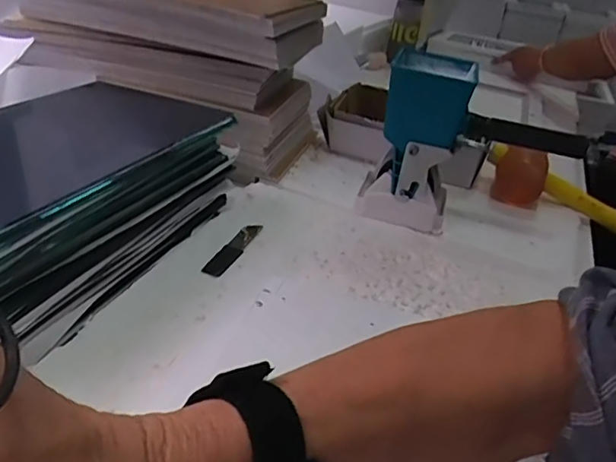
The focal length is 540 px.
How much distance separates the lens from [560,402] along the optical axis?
266 millimetres

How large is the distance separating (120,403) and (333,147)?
1.828ft

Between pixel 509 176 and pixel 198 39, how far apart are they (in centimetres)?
45.1

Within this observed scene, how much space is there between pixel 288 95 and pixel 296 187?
0.157m

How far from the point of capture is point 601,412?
241 mm

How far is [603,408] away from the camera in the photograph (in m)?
0.241

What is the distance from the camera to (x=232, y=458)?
0.560 feet

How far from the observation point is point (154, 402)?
37.9 cm

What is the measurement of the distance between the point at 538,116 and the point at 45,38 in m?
0.936

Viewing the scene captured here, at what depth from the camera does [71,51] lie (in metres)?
0.736

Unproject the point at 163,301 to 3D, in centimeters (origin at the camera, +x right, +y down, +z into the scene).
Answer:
(-12.8, 6.2, 47.9)

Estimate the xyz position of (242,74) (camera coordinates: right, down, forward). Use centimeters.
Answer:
(-8.7, -20.7, 71.4)

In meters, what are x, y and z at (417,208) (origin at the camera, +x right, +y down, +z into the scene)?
(0.129, -0.026, 0.637)

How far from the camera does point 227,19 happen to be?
655 mm

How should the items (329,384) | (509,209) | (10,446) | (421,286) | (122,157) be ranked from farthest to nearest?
(122,157), (509,209), (421,286), (329,384), (10,446)

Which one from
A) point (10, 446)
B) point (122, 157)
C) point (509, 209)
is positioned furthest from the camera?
point (122, 157)

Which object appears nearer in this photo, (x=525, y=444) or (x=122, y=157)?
(x=525, y=444)

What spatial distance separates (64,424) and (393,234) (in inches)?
20.24

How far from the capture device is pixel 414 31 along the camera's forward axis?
1.557 metres

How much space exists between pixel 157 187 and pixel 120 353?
0.172m

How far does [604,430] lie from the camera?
0.793 feet

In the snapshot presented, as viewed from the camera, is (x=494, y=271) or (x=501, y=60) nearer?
(x=494, y=271)

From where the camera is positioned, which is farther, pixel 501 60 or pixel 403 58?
pixel 501 60
